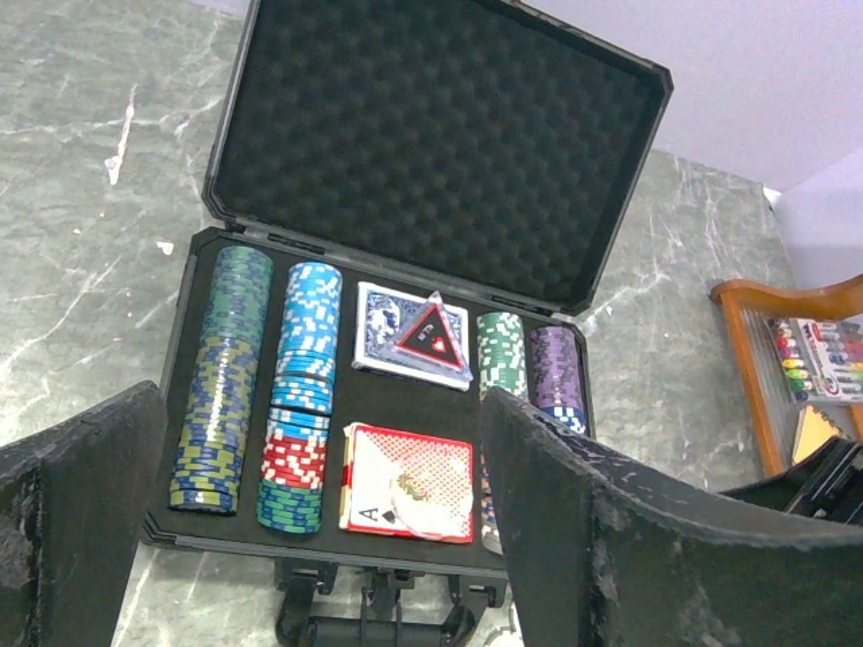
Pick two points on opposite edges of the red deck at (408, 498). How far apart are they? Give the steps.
True size ≈ 6.5 cm
Opposite edges: (405, 537), (415, 435)
Size in the image = sqrt((415 - 405)^2 + (537 - 435)^2) = 102 px
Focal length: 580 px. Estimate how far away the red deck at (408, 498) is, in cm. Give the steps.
Depth = focal length * true size / size in the image = 580 * 6.5 / 102 = 37.0 cm
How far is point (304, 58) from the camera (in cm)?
40.6
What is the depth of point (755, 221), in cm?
77.0
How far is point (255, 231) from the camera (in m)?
0.42
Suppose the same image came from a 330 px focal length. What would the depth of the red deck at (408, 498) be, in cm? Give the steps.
Depth = focal length * true size / size in the image = 330 * 6.5 / 102 = 21.0 cm
